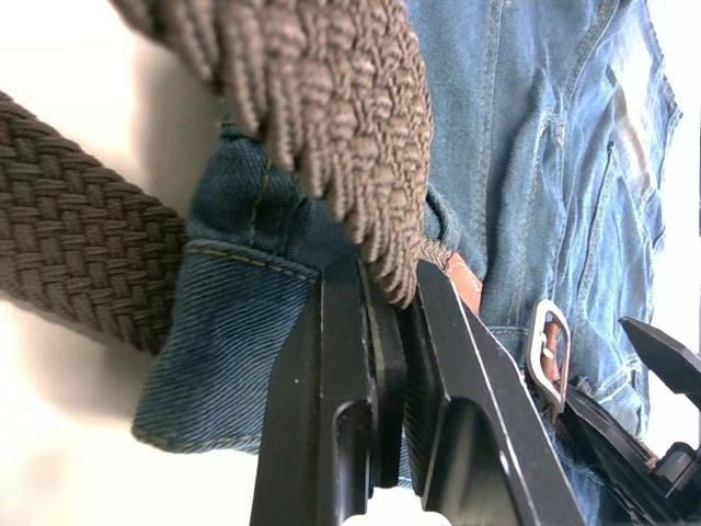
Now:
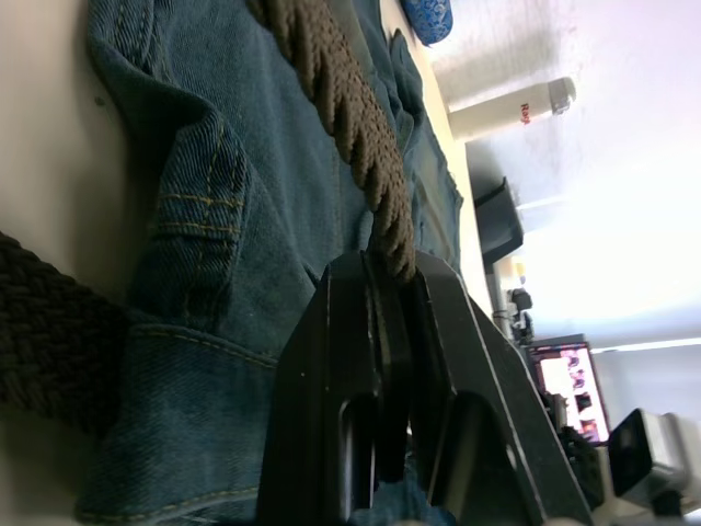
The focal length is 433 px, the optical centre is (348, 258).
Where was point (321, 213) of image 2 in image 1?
[464, 123]
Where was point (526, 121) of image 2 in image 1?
out of view
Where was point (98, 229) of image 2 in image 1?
[170, 134]
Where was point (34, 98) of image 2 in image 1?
out of view
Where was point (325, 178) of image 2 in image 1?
[475, 78]
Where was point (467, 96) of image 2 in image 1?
out of view
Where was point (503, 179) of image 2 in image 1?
out of view
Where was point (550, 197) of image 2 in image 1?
out of view
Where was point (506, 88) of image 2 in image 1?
out of view
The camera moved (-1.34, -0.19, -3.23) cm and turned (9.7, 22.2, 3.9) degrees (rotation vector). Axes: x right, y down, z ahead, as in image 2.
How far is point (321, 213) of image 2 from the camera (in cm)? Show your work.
Match in image 1: (464, 123)
Lens distortion: small
Corrected for the turn = (464, 123) rotated by (-9.7, -22.2, -3.9) degrees = (285, 201)
Shift in x = 285 - 321 = -36 px
Pixels from centre = 285 - 348 = -63 px
Depth = (focal length × move right - pixels from centre × move ahead) / shift = (433 × (-1.34) - (-63) × (-3.23)) / (-36) = (-580.22 - 203.49) / (-36) = -783.71 / (-36) = 21.8 cm
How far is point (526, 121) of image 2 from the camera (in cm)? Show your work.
Match in image 1: out of view, so can't triangulate
Depth by eye ≈ 75.3 cm
